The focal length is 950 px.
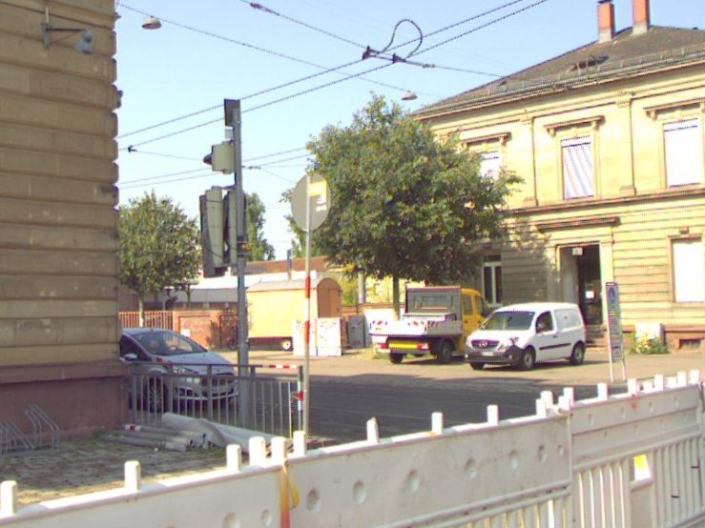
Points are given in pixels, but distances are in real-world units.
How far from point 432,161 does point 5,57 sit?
23935 millimetres

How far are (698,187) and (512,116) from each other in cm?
747

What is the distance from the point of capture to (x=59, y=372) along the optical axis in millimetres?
11208

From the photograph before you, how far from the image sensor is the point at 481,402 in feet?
56.0

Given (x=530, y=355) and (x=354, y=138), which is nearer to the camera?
(x=530, y=355)

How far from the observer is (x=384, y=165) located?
32.7m

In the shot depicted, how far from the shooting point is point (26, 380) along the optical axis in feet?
35.8

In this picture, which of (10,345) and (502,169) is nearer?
(10,345)

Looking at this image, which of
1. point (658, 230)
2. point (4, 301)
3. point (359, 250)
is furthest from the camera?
point (658, 230)

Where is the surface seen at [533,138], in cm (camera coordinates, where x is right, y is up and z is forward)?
(671, 465, 3896)

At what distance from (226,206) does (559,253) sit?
84.5ft

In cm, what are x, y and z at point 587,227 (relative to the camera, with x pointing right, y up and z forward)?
(832, 129, 3754)

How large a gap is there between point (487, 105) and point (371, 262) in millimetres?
9876

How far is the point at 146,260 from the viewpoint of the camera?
39.2m

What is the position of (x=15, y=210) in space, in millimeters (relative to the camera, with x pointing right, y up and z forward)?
(-4042, 628, 10931)

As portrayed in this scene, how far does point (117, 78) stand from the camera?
1238 cm

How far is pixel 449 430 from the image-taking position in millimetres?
13189

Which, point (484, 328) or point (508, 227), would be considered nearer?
point (484, 328)

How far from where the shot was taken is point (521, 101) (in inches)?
1544

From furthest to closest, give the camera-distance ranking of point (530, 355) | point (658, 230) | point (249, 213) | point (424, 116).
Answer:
point (424, 116) > point (658, 230) > point (530, 355) > point (249, 213)

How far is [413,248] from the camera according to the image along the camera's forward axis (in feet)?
112

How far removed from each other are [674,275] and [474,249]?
6584 millimetres

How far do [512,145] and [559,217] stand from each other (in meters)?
3.47
